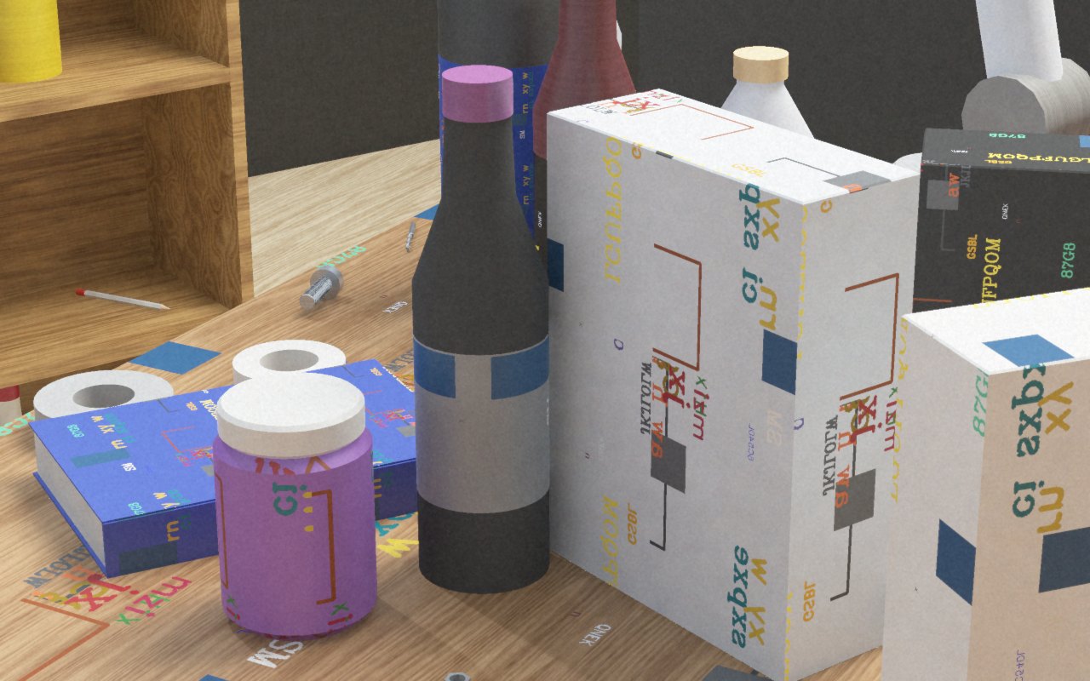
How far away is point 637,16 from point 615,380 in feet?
11.550

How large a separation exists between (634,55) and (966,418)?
3.755 m

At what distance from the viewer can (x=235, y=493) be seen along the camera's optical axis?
96.9cm

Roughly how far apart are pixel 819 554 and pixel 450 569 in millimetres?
178

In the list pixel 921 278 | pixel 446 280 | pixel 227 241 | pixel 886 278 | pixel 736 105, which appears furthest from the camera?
pixel 227 241

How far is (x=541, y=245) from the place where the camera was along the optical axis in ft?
4.199

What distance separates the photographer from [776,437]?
0.921 meters

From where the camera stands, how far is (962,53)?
167.1 cm

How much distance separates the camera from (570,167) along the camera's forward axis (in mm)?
991

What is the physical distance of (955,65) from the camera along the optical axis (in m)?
1.677

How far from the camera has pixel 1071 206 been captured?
1.074 meters

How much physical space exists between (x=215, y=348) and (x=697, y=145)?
0.449 metres

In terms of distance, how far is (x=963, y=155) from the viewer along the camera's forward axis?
43.00 inches

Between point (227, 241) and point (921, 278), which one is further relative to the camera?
point (227, 241)

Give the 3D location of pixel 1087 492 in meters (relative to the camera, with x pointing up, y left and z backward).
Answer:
(-0.052, -0.185, -0.788)

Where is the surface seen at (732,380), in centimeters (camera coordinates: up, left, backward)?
(-1.6, -7.6, -93.5)
